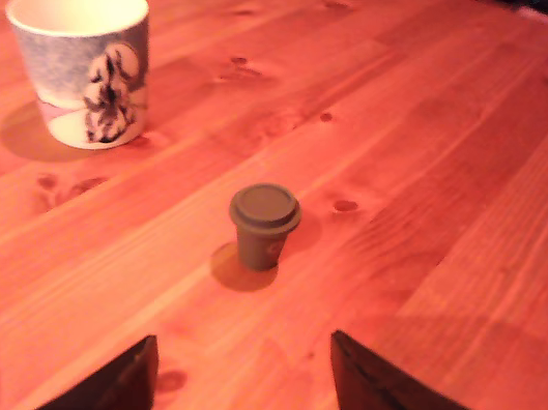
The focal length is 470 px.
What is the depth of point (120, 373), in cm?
10.4
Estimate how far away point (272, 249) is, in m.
0.24
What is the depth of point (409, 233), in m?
0.28
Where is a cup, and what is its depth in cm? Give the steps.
Pixel: (81, 38)
Edges: (27, 70), (146, 70)
Span in pixels = 146 − 27 = 119 px
True span ≈ 7.2 cm
Depth = focal length × true span / span in pixels = 470 × 7.2 / 119 = 28.4 cm
